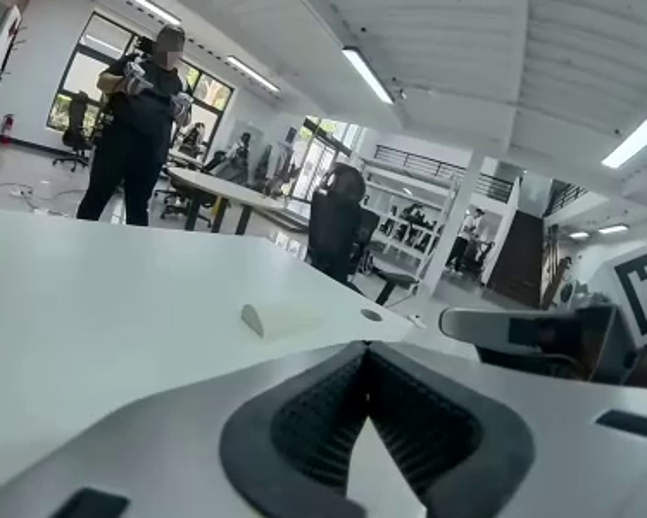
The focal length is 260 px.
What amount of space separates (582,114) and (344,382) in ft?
11.858

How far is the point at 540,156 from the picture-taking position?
2985mm

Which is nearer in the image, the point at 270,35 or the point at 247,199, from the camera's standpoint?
the point at 247,199

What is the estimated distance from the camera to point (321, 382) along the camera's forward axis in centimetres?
8.9

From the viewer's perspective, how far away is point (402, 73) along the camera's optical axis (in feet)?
9.093

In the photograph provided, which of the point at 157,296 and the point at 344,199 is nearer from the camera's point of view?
the point at 157,296

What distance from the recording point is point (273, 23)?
258.9cm

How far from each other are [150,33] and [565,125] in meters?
6.794

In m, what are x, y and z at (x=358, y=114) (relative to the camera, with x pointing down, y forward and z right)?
(-2.591, 4.208, 0.576)

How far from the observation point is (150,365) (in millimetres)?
279

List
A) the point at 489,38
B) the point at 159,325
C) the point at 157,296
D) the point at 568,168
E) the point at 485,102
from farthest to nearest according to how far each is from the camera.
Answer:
the point at 568,168
the point at 485,102
the point at 489,38
the point at 157,296
the point at 159,325

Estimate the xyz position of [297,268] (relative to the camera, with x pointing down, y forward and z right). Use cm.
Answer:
(2.9, 78.8, -7.7)

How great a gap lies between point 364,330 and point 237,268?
332mm

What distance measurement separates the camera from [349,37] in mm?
2324

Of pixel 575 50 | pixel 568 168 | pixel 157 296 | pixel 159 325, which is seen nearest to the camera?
pixel 159 325

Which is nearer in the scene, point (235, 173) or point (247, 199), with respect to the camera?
point (247, 199)

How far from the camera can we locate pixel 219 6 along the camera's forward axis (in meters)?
2.442

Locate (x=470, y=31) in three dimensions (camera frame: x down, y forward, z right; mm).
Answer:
(-2027, 1569, 1277)

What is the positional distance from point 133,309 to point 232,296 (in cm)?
18.3

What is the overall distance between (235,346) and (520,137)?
4.358 m

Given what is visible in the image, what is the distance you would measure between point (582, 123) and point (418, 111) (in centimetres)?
246.9

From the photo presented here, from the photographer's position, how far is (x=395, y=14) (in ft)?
5.788

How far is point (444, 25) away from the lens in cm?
163.9
